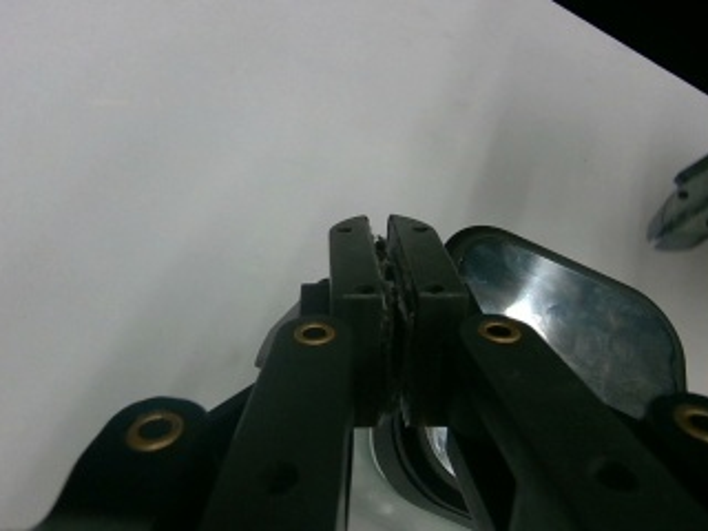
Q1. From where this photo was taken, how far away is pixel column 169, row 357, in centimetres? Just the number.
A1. 17.3

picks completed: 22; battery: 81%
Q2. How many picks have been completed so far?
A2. 22 picks.

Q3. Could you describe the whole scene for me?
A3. A dark gripper with brass-coloured rings at its joints reaches over a plain, pale surface. Beneath and to the right of it is a shiny, dark-rimmed object with rounded corners. Part of another grey, pointed item shows at the right edge, and the top right corner is black.

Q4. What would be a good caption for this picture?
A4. A dark robotic gripper hovers over a shiny, rounded object on a pale surface.

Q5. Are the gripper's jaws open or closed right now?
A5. Closed, or very nearly so.

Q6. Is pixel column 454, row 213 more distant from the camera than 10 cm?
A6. yes

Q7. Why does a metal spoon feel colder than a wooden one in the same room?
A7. Metal conducts heat away from your hand faster than wood does, so it feels colder.

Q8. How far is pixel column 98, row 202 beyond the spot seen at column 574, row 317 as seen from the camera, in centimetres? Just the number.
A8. 6.1

